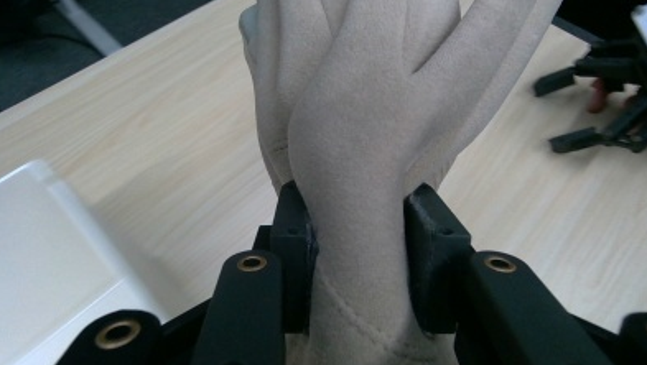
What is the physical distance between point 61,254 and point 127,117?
15.6 cm

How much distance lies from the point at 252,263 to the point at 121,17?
1.787 metres

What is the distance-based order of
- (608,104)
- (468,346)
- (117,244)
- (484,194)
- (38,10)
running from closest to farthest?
(468,346), (117,244), (484,194), (608,104), (38,10)

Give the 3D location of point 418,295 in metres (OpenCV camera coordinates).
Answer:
(0.021, 0.025, 0.080)

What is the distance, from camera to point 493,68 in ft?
0.287

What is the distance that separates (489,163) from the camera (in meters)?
0.367

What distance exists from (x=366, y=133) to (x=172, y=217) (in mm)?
286

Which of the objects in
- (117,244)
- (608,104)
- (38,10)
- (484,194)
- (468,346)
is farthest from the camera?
(38,10)

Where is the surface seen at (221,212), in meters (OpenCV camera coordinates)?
(-0.094, 0.028, 0.328)

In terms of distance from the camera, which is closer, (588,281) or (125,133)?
(588,281)

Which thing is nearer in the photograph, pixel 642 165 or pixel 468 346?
pixel 468 346

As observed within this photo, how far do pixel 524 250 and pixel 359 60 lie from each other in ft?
1.014

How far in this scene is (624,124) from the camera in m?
0.327

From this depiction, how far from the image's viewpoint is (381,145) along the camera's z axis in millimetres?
82

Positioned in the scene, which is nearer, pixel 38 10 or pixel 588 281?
pixel 588 281

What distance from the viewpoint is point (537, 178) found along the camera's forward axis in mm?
360

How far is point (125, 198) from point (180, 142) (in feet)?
0.244

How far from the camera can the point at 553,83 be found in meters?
0.395

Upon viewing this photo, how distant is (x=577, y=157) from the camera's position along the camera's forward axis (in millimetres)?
376

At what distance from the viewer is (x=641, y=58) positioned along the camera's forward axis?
1.077ft

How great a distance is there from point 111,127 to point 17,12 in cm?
156.8

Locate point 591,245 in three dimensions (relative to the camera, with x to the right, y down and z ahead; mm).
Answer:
(248, 58, 327)

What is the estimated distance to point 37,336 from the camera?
267mm
